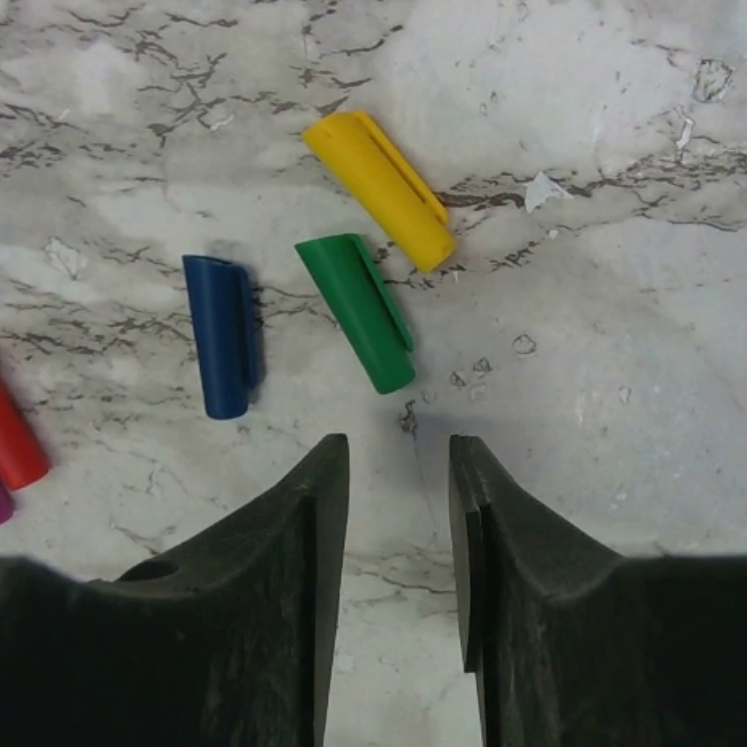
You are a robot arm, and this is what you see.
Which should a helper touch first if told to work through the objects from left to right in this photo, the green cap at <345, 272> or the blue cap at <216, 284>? the blue cap
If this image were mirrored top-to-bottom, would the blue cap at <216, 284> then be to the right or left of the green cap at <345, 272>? left
